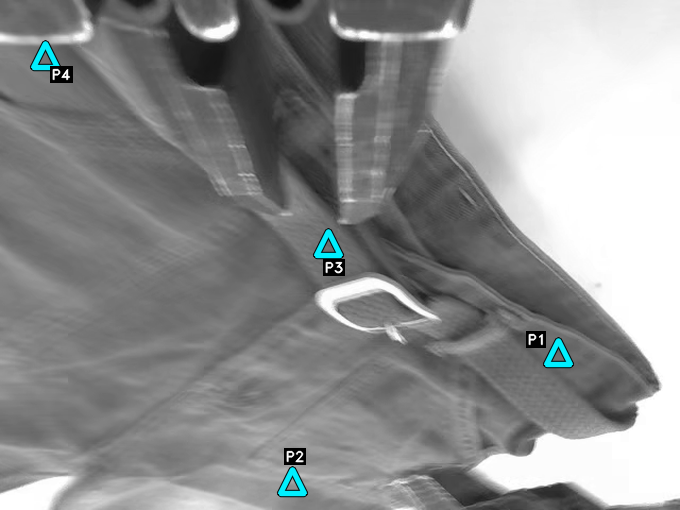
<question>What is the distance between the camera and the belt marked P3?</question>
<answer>approx. 0.143 m</answer>
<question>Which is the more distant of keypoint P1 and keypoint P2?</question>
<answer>keypoint P2</answer>
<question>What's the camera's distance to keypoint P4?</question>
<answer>approx. 0.125 m</answer>
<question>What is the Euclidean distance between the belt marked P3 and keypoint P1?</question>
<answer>approx. 0.124 m</answer>
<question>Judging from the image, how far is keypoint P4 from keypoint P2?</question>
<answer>approx. 0.302 m</answer>
